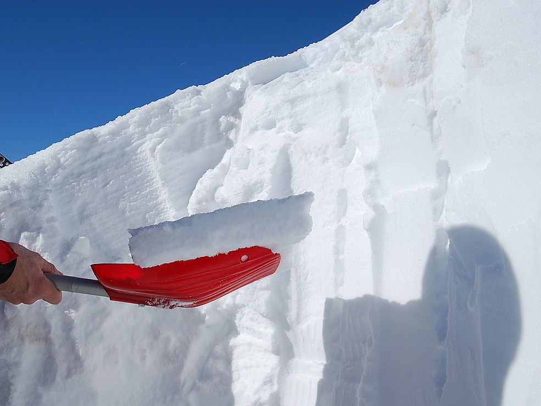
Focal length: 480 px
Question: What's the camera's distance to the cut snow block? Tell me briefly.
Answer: Around 67.8 centimeters.

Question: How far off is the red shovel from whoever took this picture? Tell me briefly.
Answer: Roughly 74.4 centimeters.

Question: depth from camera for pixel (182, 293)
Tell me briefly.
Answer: About 75.9 centimeters.

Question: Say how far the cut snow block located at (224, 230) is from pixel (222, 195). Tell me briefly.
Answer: 34.4 centimeters

